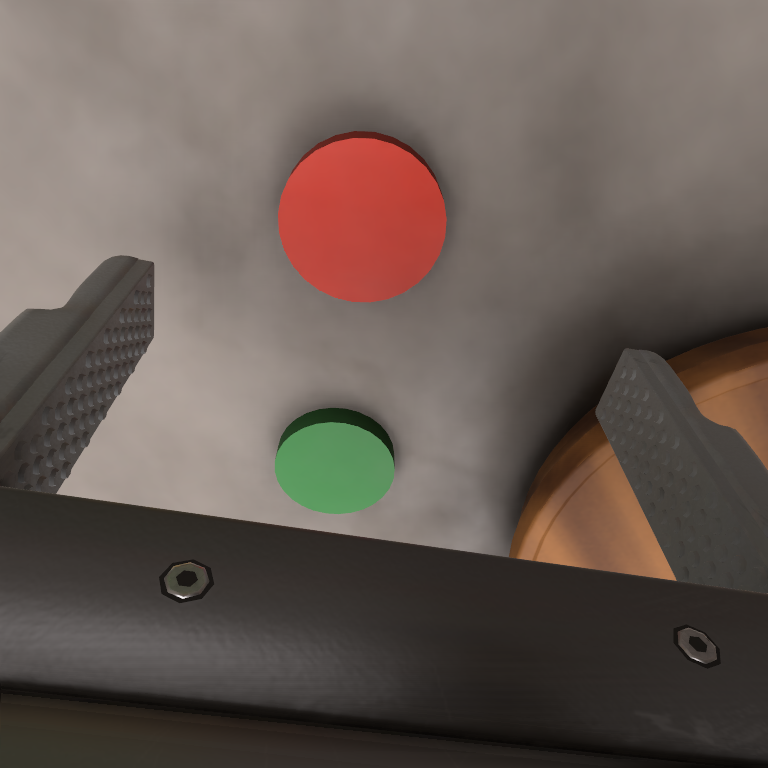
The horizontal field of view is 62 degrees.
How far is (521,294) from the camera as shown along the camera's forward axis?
0.608 feet

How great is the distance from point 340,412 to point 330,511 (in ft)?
0.129

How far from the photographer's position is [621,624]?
0.064 meters

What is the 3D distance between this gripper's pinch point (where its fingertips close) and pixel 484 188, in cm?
5.1

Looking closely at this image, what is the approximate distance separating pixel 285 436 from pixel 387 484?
3.8cm

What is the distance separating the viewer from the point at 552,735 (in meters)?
0.053

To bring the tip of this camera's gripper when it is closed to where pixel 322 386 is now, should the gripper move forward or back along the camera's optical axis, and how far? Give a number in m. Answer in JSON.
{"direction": "forward", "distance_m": 0.050}

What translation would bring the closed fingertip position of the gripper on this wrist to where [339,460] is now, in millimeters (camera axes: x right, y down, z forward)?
(-16, 35, 57)

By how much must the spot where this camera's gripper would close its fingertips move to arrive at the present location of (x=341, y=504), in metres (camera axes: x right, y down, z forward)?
(-0.016, 0.052, 0.067)

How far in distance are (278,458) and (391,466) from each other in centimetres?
3.7

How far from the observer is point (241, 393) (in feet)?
0.669

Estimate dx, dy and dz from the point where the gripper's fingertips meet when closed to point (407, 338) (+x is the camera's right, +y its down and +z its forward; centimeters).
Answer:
(0.5, -0.4, 4.1)

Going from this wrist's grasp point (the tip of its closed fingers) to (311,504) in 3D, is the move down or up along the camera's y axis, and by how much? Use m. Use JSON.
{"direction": "down", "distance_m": 0.052}

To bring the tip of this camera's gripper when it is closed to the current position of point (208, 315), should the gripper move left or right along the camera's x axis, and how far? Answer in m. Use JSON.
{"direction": "left", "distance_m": 0.054}

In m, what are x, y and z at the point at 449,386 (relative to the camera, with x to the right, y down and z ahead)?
(0.021, 0.001, 0.203)

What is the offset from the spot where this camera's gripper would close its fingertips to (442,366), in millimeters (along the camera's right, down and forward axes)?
(17, 5, 46)

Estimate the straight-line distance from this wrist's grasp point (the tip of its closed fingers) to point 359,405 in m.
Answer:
0.058

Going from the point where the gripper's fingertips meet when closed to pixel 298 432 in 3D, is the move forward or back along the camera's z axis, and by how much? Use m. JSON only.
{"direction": "forward", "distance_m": 0.050}

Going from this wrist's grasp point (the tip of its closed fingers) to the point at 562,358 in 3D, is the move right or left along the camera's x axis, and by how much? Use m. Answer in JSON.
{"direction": "right", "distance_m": 0.054}

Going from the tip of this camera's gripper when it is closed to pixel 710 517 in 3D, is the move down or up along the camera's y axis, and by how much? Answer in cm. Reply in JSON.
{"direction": "down", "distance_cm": 3.4}
